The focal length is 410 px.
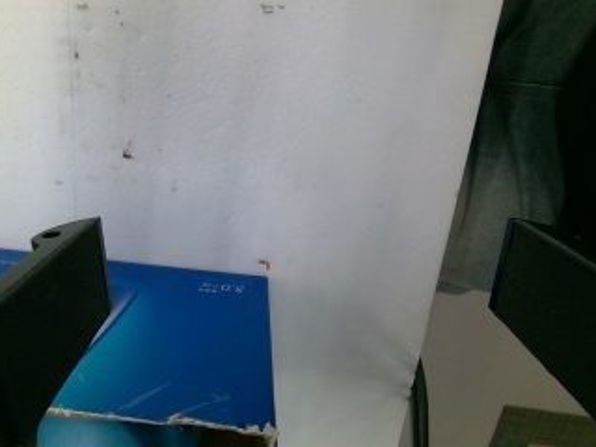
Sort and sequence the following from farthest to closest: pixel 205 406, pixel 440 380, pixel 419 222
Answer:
pixel 440 380 > pixel 419 222 > pixel 205 406

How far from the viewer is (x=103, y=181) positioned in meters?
0.295

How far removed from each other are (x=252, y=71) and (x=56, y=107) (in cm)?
14.4

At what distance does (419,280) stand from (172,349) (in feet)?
0.698

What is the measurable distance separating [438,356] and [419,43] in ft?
3.233

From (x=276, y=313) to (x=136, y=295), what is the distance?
0.120 m

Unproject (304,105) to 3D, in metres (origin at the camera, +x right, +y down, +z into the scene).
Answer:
(0.004, -0.086, 0.296)

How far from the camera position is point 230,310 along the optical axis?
0.271 metres

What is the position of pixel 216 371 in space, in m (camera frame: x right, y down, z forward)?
(-0.043, 0.077, 0.208)

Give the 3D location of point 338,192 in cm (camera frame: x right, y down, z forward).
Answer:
(3.0, -2.4, 31.7)

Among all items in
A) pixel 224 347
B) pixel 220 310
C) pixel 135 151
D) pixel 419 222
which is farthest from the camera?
pixel 419 222

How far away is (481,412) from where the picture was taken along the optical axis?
118.2cm

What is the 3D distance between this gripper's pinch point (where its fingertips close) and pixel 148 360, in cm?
13.8

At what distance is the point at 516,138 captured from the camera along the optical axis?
41.1 centimetres

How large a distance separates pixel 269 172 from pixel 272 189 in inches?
0.52

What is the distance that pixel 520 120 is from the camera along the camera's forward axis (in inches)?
16.12

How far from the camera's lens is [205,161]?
0.981 ft

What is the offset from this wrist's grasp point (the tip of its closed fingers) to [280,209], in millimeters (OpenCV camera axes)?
(-15, -18, 202)

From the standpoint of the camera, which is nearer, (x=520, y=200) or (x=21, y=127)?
(x=21, y=127)

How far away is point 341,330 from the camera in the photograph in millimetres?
350

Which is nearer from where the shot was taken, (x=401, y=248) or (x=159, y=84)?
(x=159, y=84)

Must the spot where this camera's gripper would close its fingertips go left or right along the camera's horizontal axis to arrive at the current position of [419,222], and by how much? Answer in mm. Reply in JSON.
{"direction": "right", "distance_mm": 96}

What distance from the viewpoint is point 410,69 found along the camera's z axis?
0.976 ft

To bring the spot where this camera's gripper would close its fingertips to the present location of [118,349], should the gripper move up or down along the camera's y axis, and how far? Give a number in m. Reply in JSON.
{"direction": "down", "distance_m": 0.061}

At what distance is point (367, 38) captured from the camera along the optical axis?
11.36 inches

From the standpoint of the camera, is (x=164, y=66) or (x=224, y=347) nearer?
(x=224, y=347)

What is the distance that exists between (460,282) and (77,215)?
0.378m
